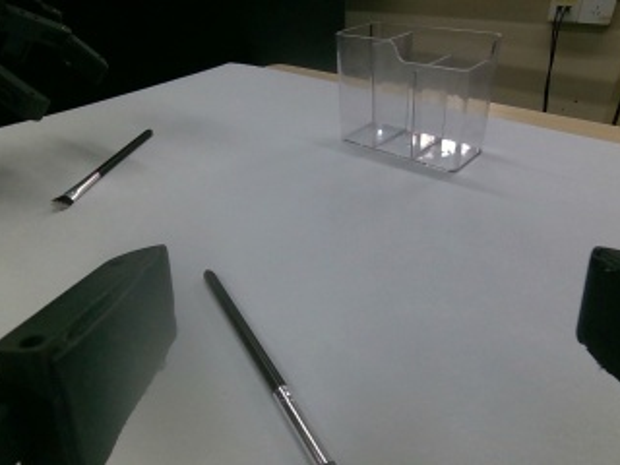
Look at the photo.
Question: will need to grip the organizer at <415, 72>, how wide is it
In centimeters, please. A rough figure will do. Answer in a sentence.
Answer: I'd put it at 13 centimeters.

